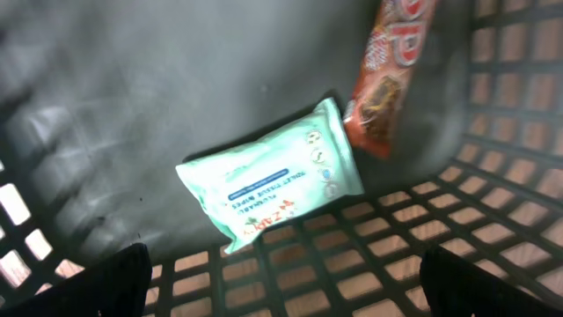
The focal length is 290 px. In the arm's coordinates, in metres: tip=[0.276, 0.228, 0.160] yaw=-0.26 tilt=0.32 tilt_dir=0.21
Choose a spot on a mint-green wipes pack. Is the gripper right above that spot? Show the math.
Mint-green wipes pack: pixel (266, 180)
Going straight down, the gripper lands at: (234, 155)
Gap right in the image ≈ 0.022 m
Gap up in the image ≈ -0.019 m
Image right, in the arm's axes = (cos(yaw), sin(yaw)) = (cos(-0.26), sin(-0.26)) = (0.966, -0.257)
Image up, in the arm's axes = (-sin(yaw), cos(yaw)) = (0.257, 0.966)
Move = gap right · image right + gap up · image up = 0.022 · (0.966, -0.257) + (-0.019) · (0.257, 0.966) = (0.016, -0.024) m
New position = tip + move = (0.276, 0.228) + (0.016, -0.024) = (0.292, 0.204) m
Length of the move = √(0.016² + (-0.024)²) = 0.029 m
Lined up (within 0.02 m)? 0.029 ≥ 0.02, so no
